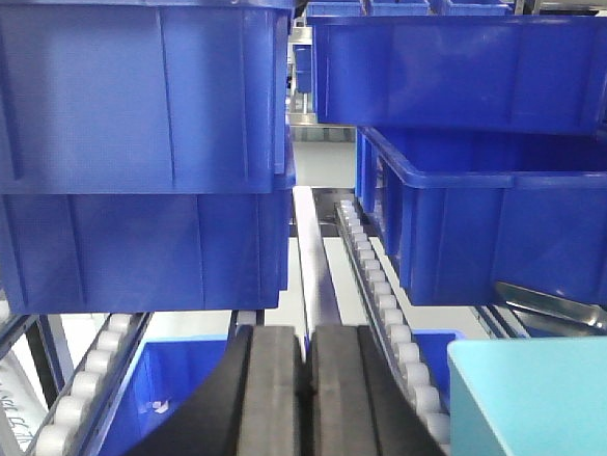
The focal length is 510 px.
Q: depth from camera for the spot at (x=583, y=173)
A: 23in
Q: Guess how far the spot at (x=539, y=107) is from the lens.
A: 31in
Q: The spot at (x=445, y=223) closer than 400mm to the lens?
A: nope
